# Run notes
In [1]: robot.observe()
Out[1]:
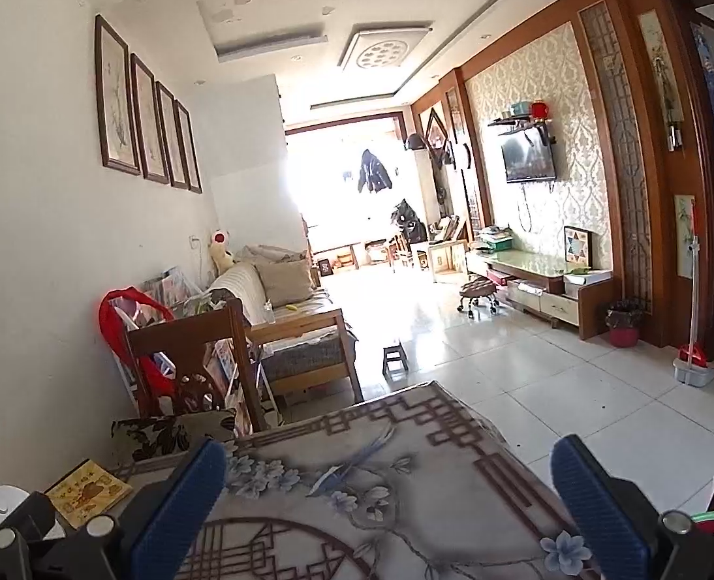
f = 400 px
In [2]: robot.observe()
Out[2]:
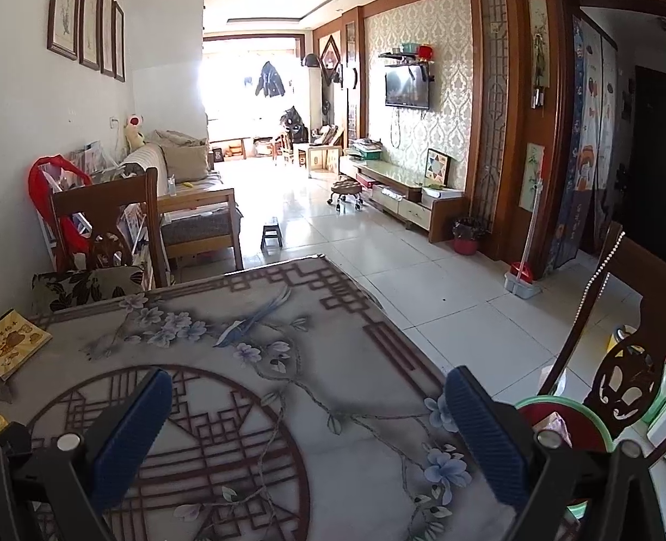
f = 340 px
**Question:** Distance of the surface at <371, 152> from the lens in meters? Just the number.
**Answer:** 3.75

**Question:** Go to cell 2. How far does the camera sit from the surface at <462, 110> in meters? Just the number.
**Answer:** 2.48

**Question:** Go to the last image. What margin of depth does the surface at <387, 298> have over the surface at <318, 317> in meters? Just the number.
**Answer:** 1.40

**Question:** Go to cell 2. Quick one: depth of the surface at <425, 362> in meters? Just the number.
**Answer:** 0.49

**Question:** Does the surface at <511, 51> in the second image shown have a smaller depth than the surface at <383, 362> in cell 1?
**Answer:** yes

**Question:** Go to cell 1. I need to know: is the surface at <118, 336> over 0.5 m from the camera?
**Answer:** yes

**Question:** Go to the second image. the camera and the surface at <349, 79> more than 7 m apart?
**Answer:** no

